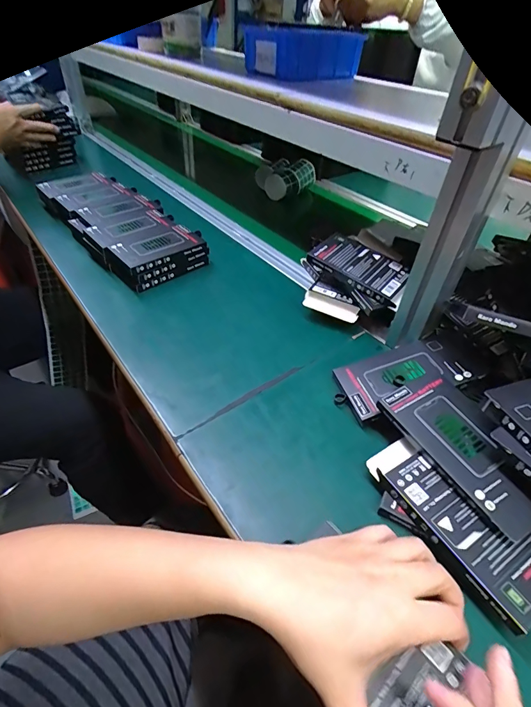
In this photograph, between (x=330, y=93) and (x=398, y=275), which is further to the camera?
(x=330, y=93)

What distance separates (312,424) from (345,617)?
0.19 metres

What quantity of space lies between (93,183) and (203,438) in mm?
613

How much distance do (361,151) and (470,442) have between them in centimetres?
90.0

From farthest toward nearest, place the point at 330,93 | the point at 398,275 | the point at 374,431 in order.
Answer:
the point at 330,93 → the point at 398,275 → the point at 374,431

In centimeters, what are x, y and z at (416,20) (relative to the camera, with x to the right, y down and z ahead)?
(32.7, -72.2, 79.8)

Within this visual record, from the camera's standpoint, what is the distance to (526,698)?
25.5 centimetres

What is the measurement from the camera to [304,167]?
818 mm

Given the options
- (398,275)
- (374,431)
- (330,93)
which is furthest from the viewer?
(330,93)

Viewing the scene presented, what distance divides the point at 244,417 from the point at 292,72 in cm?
57.6

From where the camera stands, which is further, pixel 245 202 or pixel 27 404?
pixel 245 202

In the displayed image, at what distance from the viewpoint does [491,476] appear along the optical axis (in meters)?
0.31

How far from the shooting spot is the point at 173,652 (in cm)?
44.3

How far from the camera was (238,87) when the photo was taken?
1.777 ft

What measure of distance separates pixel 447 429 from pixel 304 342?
205 millimetres

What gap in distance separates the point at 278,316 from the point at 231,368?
0.384ft

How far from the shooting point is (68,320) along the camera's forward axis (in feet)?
3.02

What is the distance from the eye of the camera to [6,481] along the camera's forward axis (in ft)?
3.27

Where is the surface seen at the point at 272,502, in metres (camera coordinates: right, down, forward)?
(0.006, 0.137, 0.340)

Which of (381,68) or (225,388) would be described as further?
(381,68)

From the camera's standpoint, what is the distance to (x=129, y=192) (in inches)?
29.07

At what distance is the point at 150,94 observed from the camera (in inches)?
52.93

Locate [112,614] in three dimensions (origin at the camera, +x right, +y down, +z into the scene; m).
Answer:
(-0.106, 0.182, 0.257)
